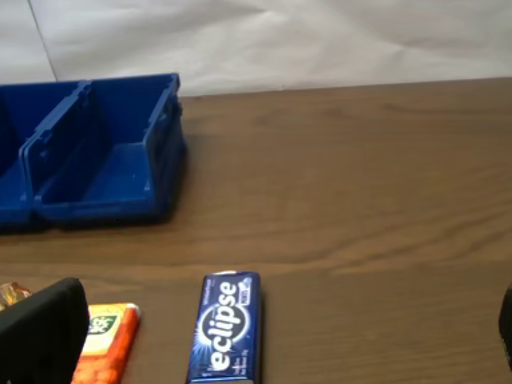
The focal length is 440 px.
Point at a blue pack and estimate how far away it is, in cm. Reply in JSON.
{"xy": [227, 324], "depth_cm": 26.2}
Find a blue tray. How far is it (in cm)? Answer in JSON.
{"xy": [31, 163], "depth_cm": 35.1}
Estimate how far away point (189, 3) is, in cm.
55.8
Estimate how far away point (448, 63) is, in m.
0.62
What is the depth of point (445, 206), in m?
0.39
